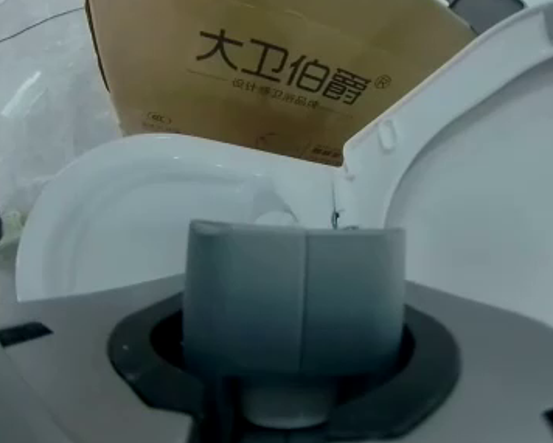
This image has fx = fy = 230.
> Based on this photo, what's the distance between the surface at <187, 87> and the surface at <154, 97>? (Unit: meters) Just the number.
0.093
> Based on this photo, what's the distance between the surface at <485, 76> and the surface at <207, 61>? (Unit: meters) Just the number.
0.429
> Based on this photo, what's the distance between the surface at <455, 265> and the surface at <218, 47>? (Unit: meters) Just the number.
0.457
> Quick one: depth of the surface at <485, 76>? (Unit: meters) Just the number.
0.131
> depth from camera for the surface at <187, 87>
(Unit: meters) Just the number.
0.422
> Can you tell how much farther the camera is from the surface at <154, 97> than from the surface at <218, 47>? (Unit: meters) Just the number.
0.116
